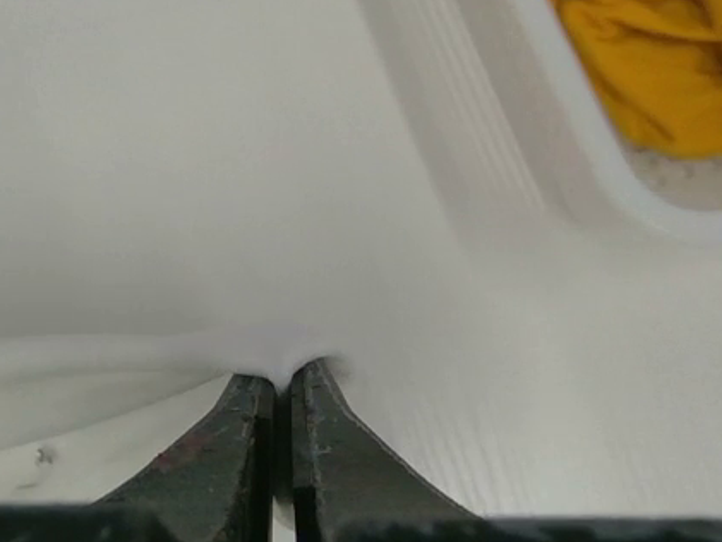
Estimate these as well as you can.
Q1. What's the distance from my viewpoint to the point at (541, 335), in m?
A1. 0.347

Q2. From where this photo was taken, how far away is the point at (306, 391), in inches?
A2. 4.6

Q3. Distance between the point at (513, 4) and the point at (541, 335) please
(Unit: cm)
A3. 14.9

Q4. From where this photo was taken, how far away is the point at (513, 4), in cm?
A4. 27.4

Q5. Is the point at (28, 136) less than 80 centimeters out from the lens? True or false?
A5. true

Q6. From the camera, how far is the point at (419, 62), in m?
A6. 0.378

